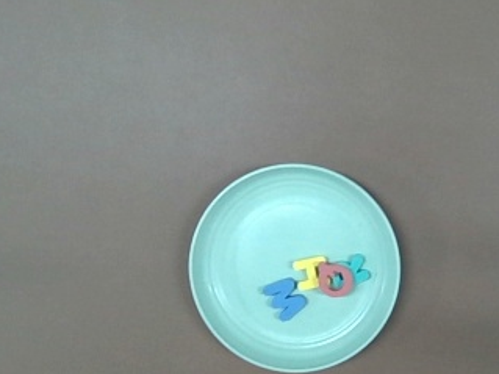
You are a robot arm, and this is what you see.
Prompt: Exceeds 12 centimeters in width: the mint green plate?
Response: Yes.

